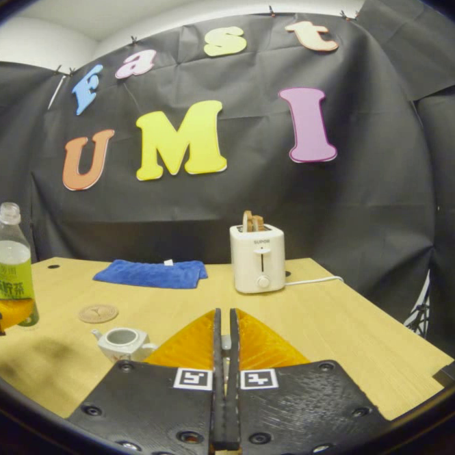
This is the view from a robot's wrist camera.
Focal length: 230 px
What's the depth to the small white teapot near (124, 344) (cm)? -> ~22.6 centimetres.
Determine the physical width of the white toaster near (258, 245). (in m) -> ~0.130 metres.
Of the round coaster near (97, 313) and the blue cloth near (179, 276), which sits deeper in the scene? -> The blue cloth.
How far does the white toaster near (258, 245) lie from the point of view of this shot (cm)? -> ~51.4 centimetres.
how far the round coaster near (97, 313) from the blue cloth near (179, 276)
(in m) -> ~0.304 metres.
